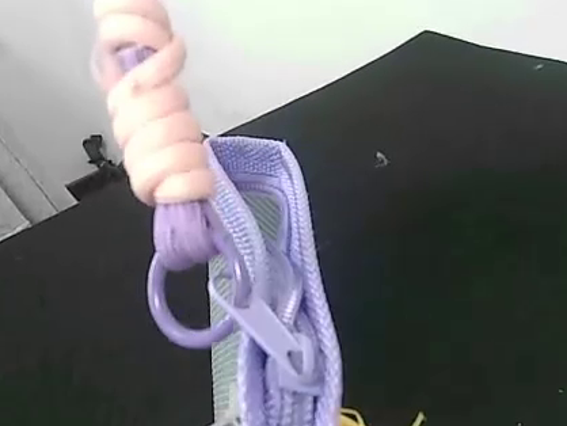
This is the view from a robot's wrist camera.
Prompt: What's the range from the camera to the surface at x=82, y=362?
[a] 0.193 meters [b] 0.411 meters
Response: b

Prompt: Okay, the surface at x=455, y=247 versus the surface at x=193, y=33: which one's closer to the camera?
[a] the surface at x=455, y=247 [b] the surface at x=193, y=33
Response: a

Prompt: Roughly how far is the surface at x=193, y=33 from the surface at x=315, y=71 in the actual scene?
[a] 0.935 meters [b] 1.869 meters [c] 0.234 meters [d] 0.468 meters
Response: d

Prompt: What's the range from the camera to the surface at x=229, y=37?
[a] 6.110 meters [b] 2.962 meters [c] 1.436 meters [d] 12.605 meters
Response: c

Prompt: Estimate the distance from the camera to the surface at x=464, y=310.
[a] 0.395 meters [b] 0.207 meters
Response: a

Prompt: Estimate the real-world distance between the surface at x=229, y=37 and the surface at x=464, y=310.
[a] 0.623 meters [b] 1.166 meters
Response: b

